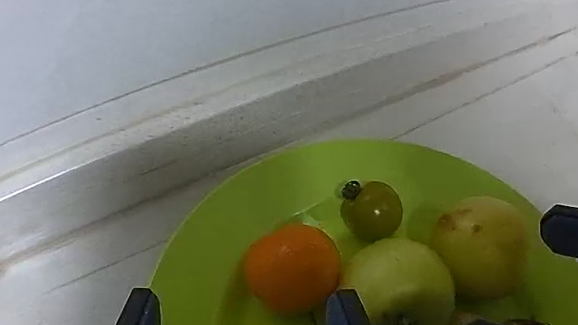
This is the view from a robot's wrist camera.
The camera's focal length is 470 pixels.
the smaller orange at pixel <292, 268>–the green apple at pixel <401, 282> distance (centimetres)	4.4
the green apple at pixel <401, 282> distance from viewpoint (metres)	0.167
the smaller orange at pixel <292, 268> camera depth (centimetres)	18.4
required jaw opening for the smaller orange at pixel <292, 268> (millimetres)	39
